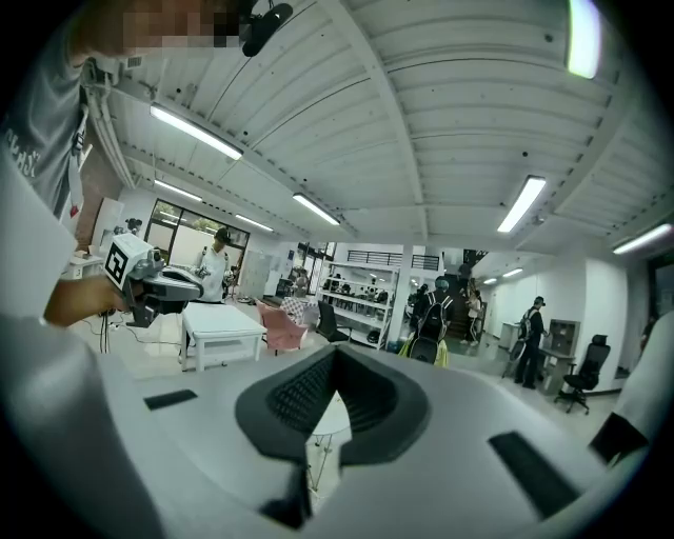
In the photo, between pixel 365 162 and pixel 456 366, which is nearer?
pixel 365 162

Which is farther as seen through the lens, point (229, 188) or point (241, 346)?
point (229, 188)

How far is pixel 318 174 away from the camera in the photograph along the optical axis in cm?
213.3

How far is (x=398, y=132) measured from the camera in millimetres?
1066

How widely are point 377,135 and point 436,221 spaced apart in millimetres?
2053

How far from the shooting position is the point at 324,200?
9.438 feet

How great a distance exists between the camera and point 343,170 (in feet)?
6.411

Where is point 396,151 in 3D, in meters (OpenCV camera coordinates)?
(0.641, -1.248, 1.449)

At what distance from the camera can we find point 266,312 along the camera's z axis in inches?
69.29

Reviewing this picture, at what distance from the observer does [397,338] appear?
3249 millimetres

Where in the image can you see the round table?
[329, 414]

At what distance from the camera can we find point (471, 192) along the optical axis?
163.3 cm

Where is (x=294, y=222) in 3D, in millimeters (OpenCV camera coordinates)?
(-1228, -1223, 4344)

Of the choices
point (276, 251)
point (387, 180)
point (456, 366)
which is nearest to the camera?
point (387, 180)

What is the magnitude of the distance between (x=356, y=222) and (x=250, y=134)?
2.702 m

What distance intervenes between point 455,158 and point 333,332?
2.701 meters

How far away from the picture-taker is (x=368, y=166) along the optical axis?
1.804 metres

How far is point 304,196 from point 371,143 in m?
1.203
